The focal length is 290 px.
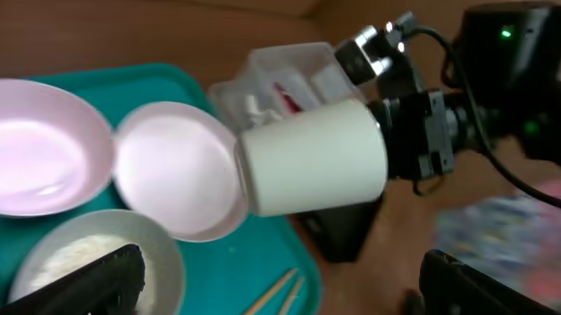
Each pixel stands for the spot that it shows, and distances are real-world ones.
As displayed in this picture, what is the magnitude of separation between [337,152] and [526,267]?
1004 mm

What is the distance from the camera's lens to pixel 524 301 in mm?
61

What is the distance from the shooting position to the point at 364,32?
0.243 metres

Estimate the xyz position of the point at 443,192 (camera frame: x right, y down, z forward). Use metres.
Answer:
(0.544, 0.116, 0.957)

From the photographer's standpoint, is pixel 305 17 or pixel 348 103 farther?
pixel 305 17

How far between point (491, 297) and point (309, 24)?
1.002m

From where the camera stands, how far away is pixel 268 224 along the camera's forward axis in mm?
436

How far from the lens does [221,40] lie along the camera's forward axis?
1.864ft

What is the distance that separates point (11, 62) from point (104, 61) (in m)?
0.092

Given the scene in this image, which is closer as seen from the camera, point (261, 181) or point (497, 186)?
point (261, 181)

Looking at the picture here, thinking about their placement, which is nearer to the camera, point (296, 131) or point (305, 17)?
point (296, 131)

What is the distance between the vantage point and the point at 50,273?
9.13 inches

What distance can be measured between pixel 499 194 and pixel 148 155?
3.273 ft

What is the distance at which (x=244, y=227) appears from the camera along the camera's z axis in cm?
40.2

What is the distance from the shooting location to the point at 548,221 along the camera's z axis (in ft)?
2.666

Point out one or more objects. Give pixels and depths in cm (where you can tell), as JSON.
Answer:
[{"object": "plate", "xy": [180, 170], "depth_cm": 36.8}, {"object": "red wrapper", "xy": [292, 103]}, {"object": "cup", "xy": [314, 170], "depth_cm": 18.2}]

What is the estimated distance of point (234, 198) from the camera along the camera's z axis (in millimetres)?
408

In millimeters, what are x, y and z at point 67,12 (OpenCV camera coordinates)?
(-267, -183, 364)
